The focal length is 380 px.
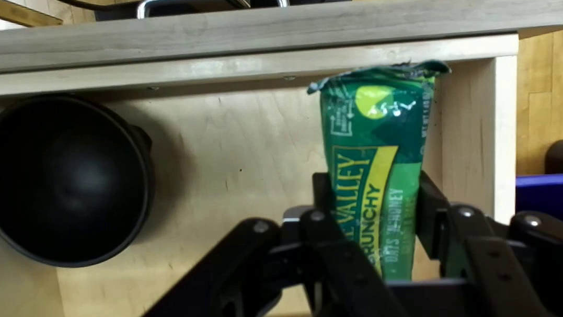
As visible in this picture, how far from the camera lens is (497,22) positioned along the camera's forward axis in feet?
0.628

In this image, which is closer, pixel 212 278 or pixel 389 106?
pixel 212 278

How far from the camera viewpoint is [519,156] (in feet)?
3.255

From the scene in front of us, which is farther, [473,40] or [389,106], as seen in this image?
[473,40]

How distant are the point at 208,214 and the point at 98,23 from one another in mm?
179

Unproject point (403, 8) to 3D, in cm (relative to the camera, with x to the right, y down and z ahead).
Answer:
(6.2, -7.7, 19.2)

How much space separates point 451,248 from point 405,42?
0.130 meters

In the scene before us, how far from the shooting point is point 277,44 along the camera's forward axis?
0.199 metres

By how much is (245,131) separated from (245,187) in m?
0.048

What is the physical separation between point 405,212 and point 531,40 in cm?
103.6

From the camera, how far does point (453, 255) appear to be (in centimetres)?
11.4

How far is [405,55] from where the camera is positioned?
210 mm

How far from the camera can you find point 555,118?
0.969 m

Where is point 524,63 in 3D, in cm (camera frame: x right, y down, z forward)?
(62.3, -24.4, 95.0)

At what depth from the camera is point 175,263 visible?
343 millimetres

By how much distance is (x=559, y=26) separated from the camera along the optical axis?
0.196 meters

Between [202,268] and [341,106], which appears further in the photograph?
[341,106]

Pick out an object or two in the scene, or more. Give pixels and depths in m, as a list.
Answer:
- black bowl (62, 180): 0.319 m
- open drawer (234, 180): 0.326 m
- green-wrapped granola bar (375, 175): 0.141 m
